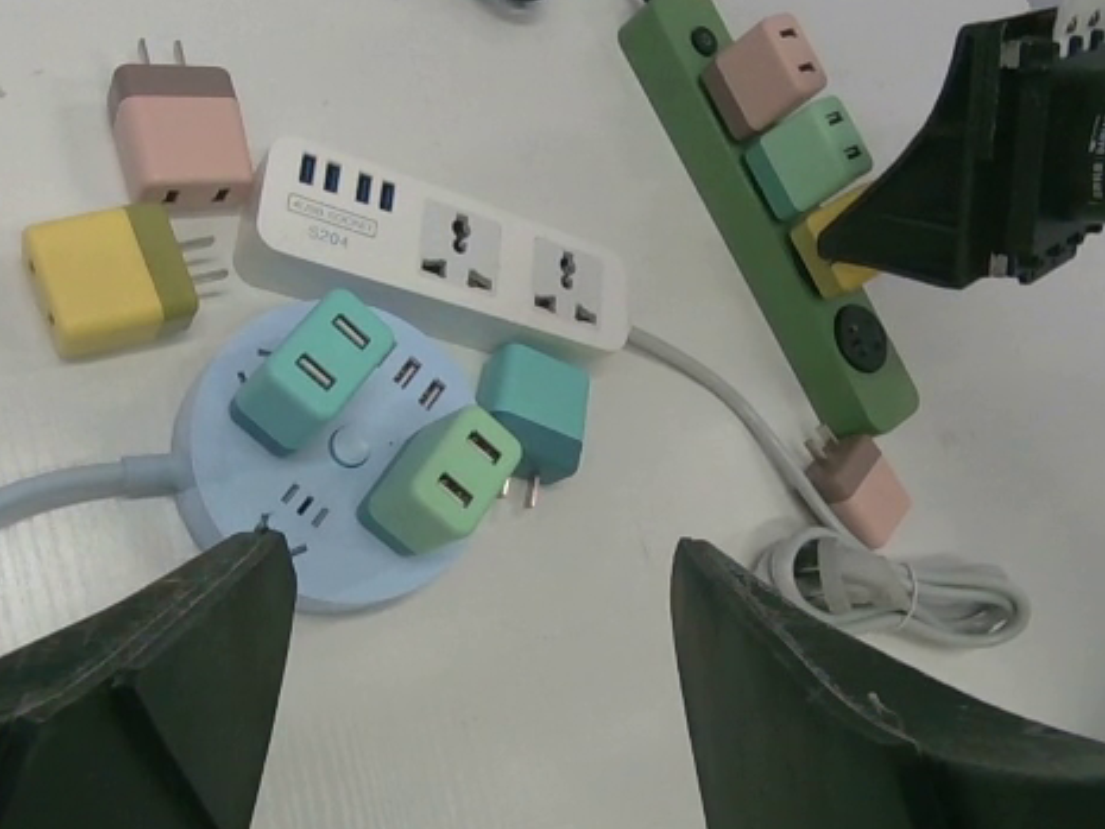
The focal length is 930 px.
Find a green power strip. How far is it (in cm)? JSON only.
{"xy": [837, 345], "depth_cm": 45.5}
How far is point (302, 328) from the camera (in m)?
0.27
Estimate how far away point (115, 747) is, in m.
0.09
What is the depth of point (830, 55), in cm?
56.7
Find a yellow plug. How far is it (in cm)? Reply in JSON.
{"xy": [112, 283], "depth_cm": 29.3}
